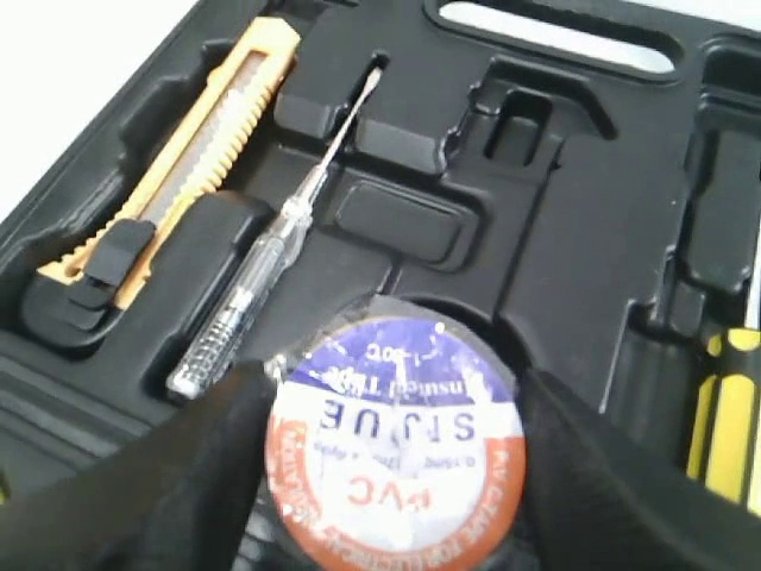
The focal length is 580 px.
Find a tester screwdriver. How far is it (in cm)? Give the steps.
Pixel: (263, 274)
Opposite edges: (268, 227), (301, 248)
Size in pixels = sqrt((301 - 268)**2 + (248 - 227)**2) = 39 px
Actual size ~ 1.3 cm
Distance = focal length * actual size / size in pixels = 580 * 1.3 / 39 = 19.3 cm
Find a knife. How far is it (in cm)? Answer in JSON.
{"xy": [180, 167], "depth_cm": 21.0}
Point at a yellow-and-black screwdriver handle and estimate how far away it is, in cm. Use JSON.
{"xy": [725, 406], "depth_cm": 15.9}
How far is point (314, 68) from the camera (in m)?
0.22
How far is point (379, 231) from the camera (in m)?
0.20
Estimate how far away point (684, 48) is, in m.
0.22
